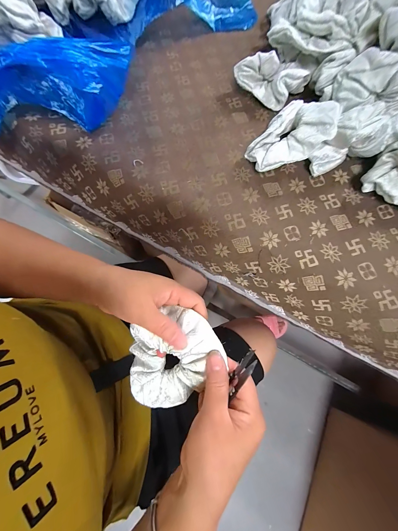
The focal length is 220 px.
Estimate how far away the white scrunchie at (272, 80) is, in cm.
31.2
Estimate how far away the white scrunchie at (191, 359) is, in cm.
23.5
